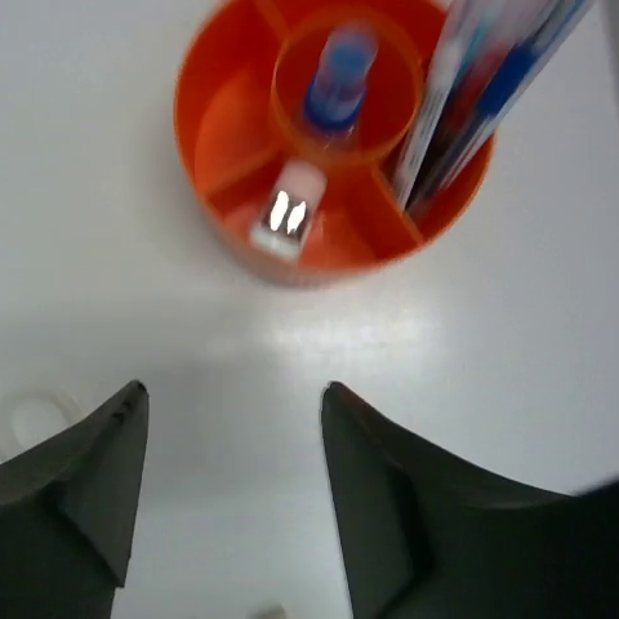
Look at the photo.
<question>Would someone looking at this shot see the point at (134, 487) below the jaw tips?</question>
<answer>yes</answer>
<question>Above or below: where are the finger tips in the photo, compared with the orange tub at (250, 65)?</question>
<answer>below</answer>
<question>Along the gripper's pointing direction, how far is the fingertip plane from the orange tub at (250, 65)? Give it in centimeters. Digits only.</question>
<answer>20.7</answer>
